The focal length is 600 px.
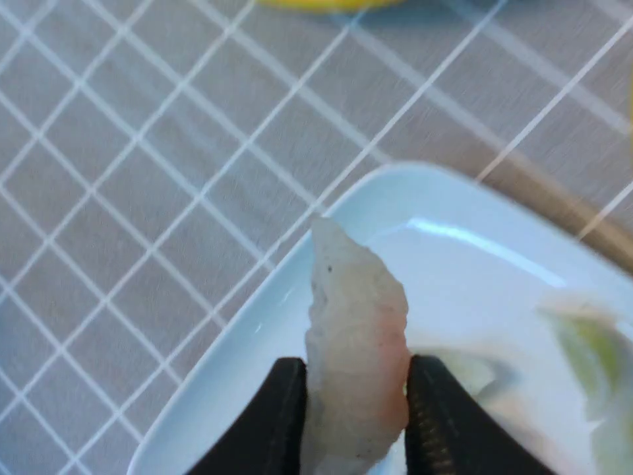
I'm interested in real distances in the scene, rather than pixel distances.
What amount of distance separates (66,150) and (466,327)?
23.7 cm

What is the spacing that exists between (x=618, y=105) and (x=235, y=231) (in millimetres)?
181

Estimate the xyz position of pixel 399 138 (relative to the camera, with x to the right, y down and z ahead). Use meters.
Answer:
(0.038, -0.045, 0.275)

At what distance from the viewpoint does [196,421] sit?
29.1cm

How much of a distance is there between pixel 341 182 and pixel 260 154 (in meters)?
0.045

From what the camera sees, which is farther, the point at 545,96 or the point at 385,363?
the point at 545,96

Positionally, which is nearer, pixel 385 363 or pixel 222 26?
pixel 385 363

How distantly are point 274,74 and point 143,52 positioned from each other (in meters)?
0.080

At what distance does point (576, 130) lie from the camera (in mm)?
249

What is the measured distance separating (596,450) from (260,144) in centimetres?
20.4

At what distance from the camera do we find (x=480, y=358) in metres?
0.254

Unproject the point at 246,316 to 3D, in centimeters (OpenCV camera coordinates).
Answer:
(-3.4, 3.8, 28.9)

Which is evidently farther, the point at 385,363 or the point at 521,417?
the point at 521,417

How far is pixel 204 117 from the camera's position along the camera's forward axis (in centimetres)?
31.1

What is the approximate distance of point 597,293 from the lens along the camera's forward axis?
23.1 centimetres

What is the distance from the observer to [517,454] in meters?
0.079

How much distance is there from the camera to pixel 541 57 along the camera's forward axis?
0.843 ft

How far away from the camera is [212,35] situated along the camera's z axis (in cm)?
31.4

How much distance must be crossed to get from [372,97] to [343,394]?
0.191 meters

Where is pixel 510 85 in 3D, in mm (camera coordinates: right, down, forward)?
(84, -66, 260)

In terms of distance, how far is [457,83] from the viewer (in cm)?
26.8
